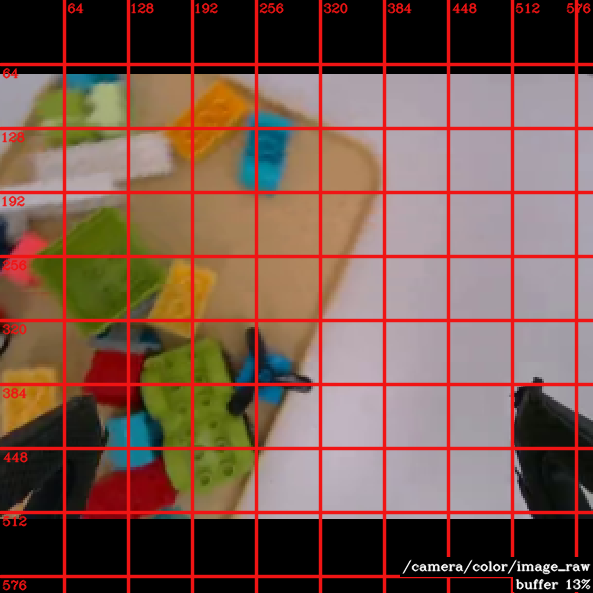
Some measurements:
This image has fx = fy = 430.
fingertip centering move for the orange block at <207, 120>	7.6 cm to the left, then 2.7 cm up
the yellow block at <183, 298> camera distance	30.0 cm
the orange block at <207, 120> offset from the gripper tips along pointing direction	26.9 cm
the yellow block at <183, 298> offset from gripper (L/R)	8.7 cm to the left
